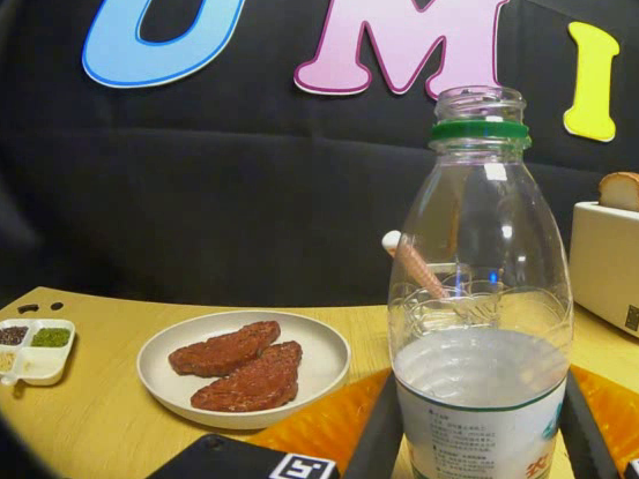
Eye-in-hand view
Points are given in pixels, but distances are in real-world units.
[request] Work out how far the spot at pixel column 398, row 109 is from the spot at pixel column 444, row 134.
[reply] My estimate is 18.0 in.
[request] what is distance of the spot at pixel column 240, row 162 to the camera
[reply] The depth is 20.2 in.
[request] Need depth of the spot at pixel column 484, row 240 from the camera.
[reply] 3.6 in.
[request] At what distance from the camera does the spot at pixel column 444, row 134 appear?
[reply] 4.0 in or so.
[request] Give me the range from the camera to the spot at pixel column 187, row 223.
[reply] Roughly 20.7 in from the viewpoint.
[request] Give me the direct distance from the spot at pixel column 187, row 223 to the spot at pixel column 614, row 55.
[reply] About 35.2 in apart.
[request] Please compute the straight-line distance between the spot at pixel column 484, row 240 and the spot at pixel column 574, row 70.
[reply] About 28.1 in, straight-line.
